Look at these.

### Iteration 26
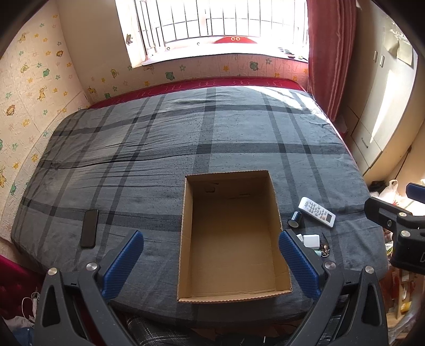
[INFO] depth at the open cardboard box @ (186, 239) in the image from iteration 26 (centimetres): 33.6
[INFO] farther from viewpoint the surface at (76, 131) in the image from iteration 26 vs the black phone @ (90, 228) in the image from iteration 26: surface at (76, 131) in the image from iteration 26

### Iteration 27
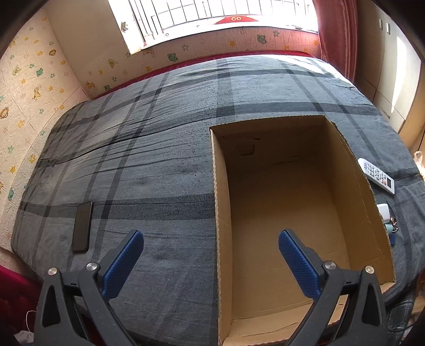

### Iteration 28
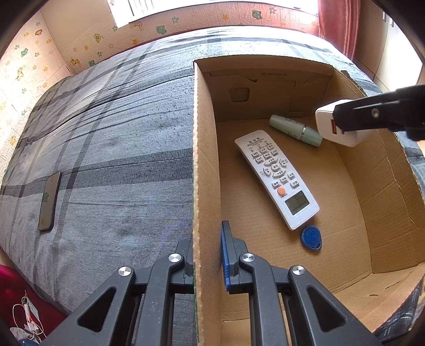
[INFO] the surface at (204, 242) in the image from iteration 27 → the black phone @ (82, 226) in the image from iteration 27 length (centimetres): 34.5
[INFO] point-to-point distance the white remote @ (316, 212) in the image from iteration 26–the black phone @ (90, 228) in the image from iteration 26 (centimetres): 75.8
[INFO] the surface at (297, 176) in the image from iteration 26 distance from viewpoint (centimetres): 51.0
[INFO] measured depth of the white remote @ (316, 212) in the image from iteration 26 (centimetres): 41.3
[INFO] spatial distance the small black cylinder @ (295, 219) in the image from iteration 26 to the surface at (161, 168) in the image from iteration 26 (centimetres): 48.8
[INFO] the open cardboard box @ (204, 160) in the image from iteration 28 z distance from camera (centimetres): 10.3
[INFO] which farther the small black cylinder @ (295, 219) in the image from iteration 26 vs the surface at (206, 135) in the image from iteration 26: surface at (206, 135) in the image from iteration 26
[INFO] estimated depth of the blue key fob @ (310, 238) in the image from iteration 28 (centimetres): 15.4
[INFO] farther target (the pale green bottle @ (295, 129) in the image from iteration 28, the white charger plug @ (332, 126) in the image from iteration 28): pale green bottle
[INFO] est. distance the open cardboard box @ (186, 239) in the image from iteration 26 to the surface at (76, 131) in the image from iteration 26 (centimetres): 114.5
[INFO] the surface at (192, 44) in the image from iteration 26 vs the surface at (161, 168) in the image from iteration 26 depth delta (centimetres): 70.2
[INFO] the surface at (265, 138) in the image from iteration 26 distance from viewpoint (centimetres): 63.2
